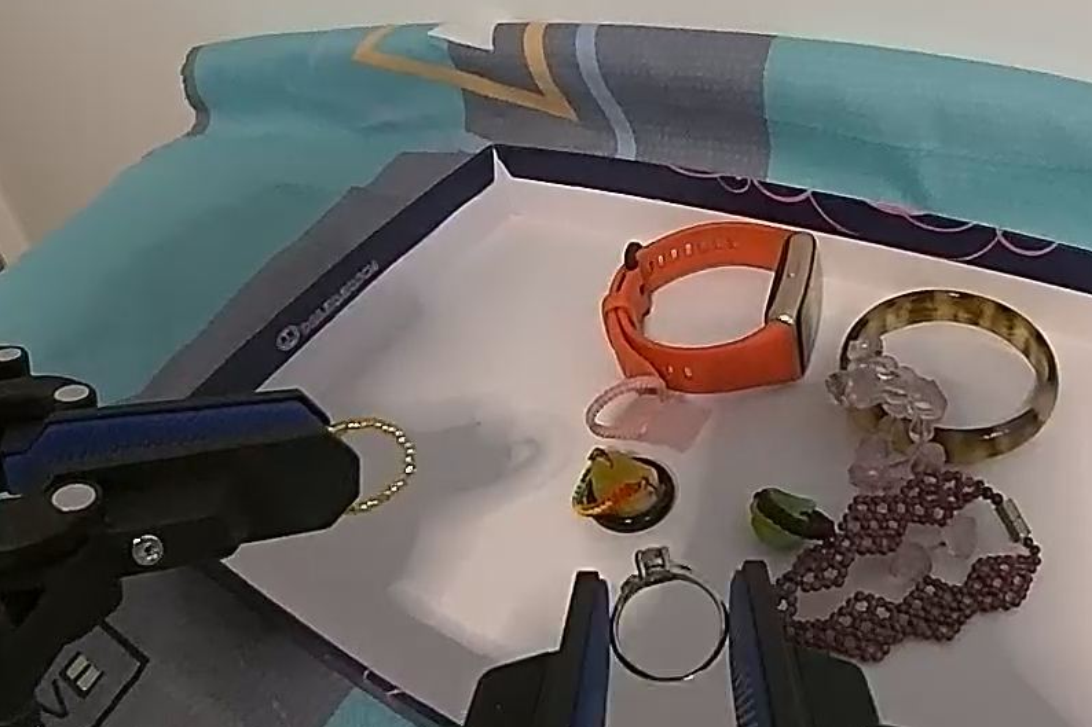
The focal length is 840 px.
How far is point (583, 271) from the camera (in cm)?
28.7
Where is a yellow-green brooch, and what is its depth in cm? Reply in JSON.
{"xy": [622, 489], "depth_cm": 20.2}
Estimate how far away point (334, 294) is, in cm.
26.2
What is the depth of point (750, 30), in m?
0.329
